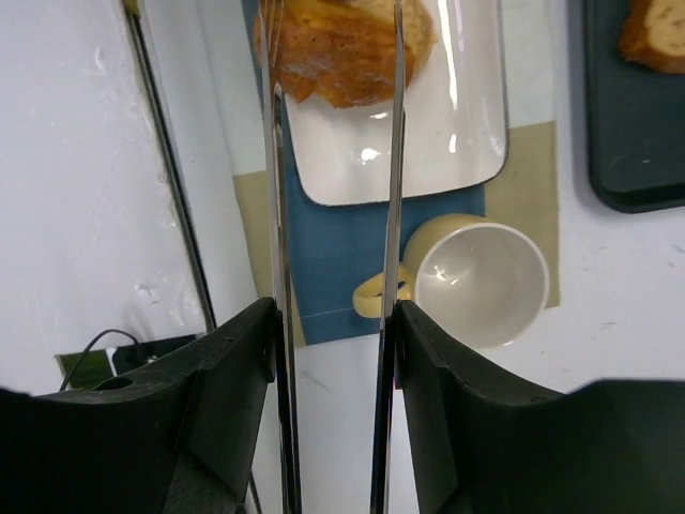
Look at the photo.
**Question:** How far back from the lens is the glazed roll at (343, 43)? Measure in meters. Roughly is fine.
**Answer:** approx. 0.25 m

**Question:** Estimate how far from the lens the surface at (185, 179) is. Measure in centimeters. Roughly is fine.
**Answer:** approx. 32 cm

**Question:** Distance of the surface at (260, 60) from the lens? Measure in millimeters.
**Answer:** approx. 298 mm

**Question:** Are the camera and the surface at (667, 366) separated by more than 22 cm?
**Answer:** yep

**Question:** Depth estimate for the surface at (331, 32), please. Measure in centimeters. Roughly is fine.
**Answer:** approx. 24 cm

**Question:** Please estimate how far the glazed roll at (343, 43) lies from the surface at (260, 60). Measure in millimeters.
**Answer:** approx. 81 mm

